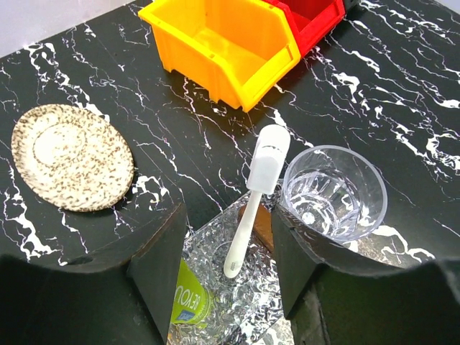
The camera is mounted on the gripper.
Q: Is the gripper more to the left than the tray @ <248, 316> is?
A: Yes
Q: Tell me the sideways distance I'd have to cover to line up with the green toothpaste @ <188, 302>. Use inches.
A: Left 0.9 inches
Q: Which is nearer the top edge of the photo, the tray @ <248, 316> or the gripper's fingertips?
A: The gripper's fingertips
